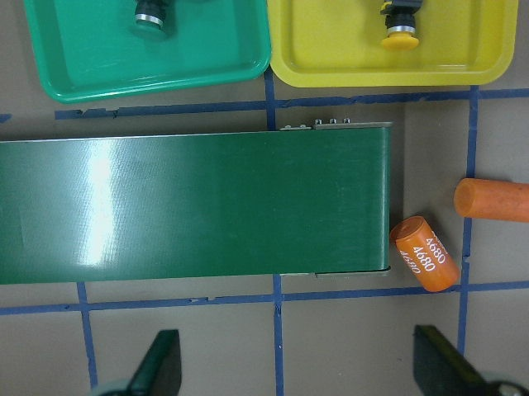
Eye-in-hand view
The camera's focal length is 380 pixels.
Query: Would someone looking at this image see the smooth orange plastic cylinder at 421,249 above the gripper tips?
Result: Yes.
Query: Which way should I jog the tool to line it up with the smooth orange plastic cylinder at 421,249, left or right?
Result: Right.
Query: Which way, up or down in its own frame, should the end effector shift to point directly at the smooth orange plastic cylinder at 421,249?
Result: Down.
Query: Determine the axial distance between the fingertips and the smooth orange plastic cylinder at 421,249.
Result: 27.0 cm.
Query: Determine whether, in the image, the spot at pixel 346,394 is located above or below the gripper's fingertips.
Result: Below.
